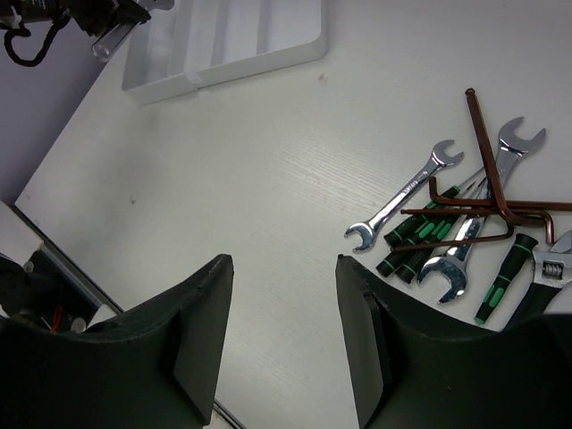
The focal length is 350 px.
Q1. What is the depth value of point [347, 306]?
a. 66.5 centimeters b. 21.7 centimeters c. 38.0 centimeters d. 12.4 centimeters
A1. d.

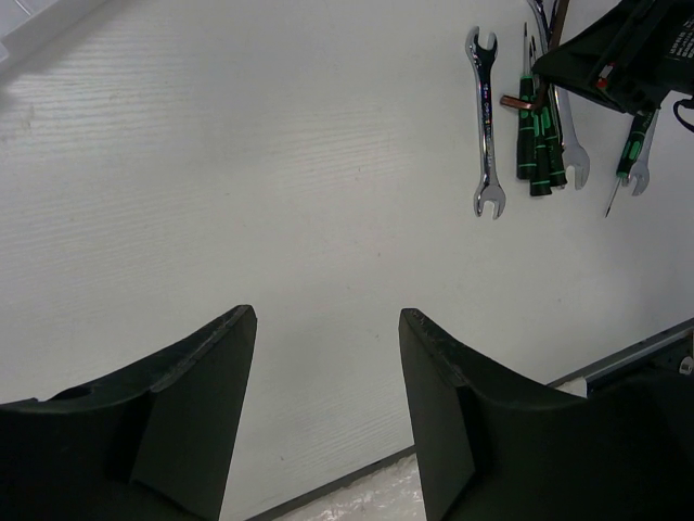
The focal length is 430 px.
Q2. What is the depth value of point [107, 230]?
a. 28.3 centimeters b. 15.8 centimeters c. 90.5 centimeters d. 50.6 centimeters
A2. a.

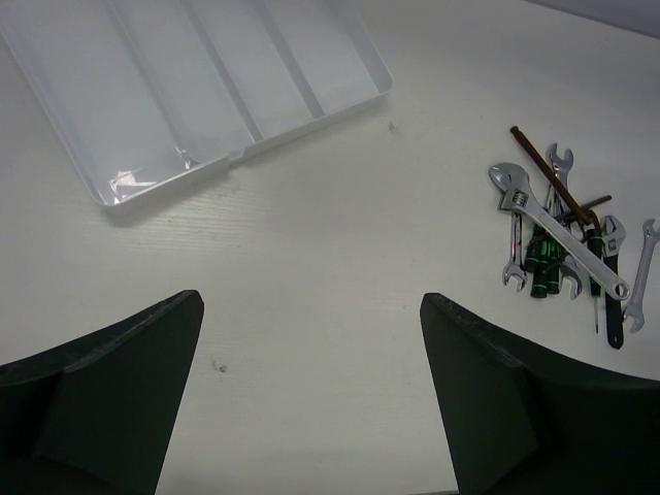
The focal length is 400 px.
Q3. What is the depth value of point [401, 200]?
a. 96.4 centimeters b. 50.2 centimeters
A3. b.

